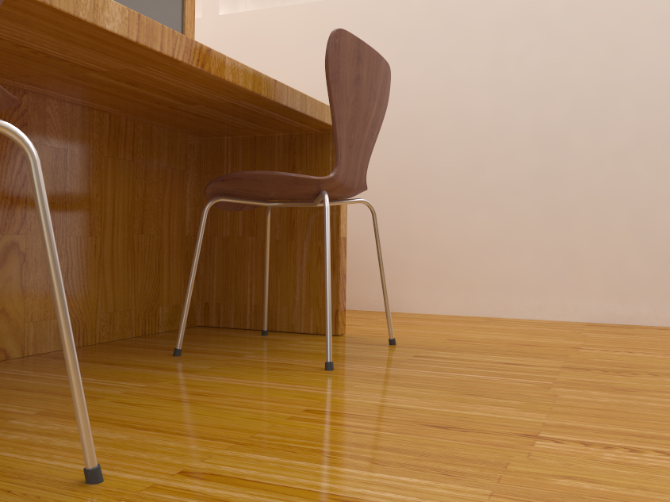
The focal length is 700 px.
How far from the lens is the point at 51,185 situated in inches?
60.1

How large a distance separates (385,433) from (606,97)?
1826mm

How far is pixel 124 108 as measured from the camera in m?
1.62

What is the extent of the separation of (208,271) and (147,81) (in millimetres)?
809

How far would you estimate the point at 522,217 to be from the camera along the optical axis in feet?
8.09

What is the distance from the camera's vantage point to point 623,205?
7.69 feet

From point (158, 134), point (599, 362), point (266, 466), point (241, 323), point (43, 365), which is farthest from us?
point (241, 323)

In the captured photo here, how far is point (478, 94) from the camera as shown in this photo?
252cm

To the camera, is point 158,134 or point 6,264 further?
point 158,134

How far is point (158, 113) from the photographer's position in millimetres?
1685

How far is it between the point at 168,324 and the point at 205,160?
49 cm

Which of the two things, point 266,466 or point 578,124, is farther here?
point 578,124

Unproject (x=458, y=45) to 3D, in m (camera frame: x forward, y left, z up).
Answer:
(2.55, -0.45, 0.74)

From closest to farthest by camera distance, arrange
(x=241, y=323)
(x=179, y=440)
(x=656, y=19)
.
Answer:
(x=179, y=440), (x=241, y=323), (x=656, y=19)

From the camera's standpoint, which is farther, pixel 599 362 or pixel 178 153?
pixel 178 153

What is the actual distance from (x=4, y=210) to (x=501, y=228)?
1.66 meters

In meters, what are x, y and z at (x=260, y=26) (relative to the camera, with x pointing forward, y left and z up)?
(2.86, 0.31, 0.92)

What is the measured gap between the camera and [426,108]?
260 centimetres

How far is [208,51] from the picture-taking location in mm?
1280

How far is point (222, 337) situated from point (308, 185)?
57 cm

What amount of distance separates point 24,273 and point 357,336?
861 millimetres

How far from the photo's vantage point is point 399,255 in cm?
264

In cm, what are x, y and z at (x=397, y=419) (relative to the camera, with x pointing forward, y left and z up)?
(100, -9, -24)
